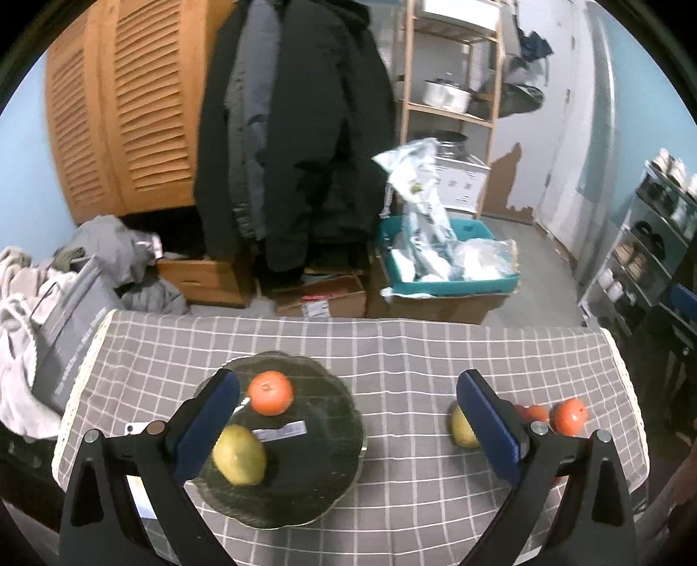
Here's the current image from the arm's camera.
Input: Which has more distance from the camera: the orange at pixel (270, 391) or the wooden shelf at pixel (448, 112)? Reply in plain English.
Output: The wooden shelf is the more distant one.
Input: Is the grey checked tablecloth at pixel (392, 348) at a shallower depth than the yellow-green pear at pixel (238, 455)? Return a boolean.
Output: false
Input: How much larger is the depth of the surface at (507, 240) than that of the white barcode label at pixel (282, 432)? A rough figure will do. Reply in plain English.
Output: I'd say 24 cm.
